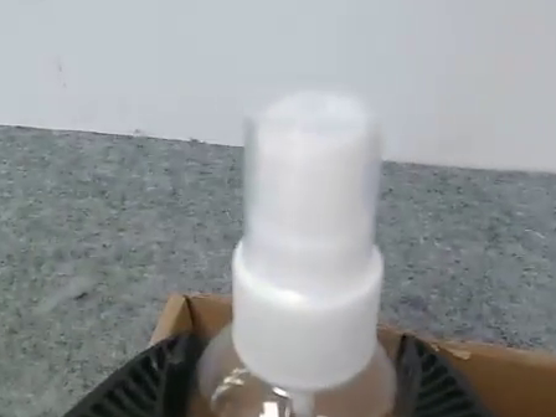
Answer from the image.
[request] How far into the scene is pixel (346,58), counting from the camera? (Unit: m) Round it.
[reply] Roughly 0.40 m.
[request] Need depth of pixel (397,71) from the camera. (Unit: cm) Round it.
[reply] Roughly 41 cm.
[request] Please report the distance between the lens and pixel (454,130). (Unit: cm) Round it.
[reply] Roughly 43 cm.
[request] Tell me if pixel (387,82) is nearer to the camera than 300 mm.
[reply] No.
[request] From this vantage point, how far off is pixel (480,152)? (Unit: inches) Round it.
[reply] Roughly 17 in.
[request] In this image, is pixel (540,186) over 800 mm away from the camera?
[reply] No.
